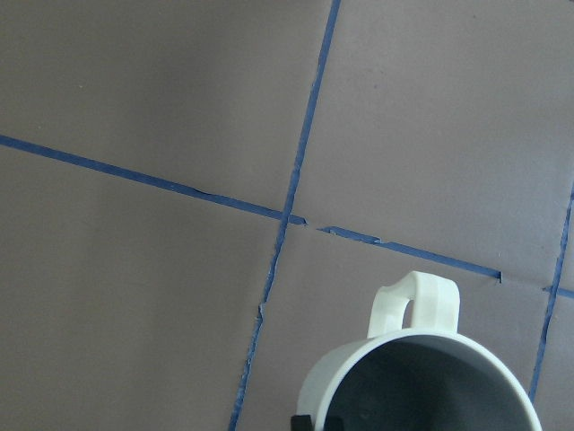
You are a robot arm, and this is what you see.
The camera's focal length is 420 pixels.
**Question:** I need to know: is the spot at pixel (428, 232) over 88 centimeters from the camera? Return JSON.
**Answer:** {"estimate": false}

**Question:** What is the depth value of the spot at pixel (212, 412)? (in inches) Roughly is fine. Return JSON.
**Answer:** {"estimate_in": 19}

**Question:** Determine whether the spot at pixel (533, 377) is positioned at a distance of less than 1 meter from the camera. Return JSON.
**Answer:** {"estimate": true}

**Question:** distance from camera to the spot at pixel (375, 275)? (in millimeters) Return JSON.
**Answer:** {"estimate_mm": 521}

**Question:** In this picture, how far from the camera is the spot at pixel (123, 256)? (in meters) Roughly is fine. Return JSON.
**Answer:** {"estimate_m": 0.46}

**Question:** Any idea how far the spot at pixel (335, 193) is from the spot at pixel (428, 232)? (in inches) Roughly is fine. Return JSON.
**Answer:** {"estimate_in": 5}

